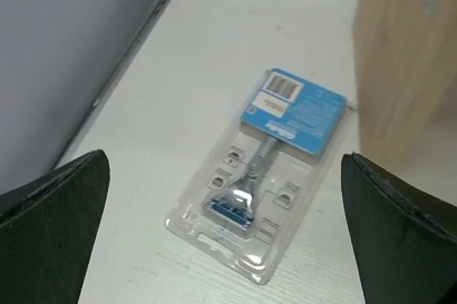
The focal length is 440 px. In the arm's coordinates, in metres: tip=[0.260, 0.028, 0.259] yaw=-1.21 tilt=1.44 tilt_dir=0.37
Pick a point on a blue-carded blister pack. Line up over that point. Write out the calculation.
Blue-carded blister pack: at (244, 204)
Where the gripper would land: (254, 290)
Gap right in the picture ≈ -0.008 m
Gap up in the picture ≈ 0.069 m
Picture right, in the arm's axes = (cos(yaw), sin(yaw)) = (cos(-1.21), sin(-1.21)) = (0.353, -0.936)
Picture up, in the arm's axes = (-sin(yaw), cos(yaw)) = (0.936, 0.353)
Move = gap right * picture right + gap up * picture up = -0.008 * (0.353, -0.936) + 0.069 * (0.936, 0.353) = (0.062, 0.032) m
New position = tip + move = (0.260, 0.028) + (0.062, 0.032) = (0.322, 0.060) m
Distance to move = sqrt(0.062^2 + 0.032^2) = 0.070 m
Already lined up (within 0.02 m)? 0.070 >= 0.02, so no
